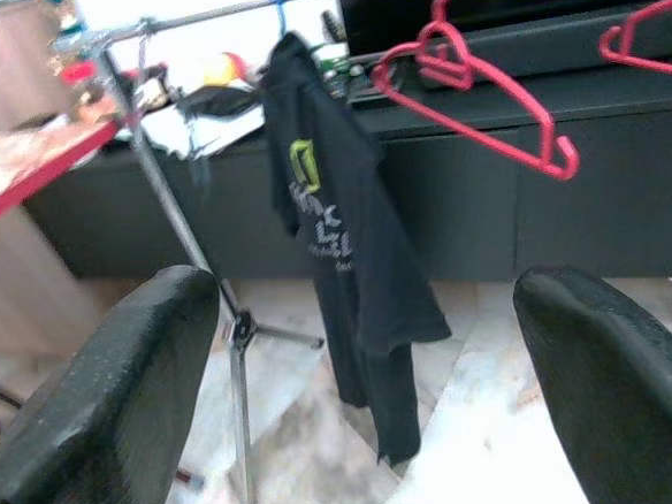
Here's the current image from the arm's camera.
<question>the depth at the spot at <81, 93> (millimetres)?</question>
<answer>1177 millimetres</answer>
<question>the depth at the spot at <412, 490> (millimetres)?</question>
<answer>863 millimetres</answer>
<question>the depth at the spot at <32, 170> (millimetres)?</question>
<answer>575 millimetres</answer>
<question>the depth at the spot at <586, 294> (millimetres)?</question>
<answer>78 millimetres</answer>
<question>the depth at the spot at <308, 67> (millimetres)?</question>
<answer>532 millimetres</answer>
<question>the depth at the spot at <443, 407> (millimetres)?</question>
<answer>982 millimetres</answer>
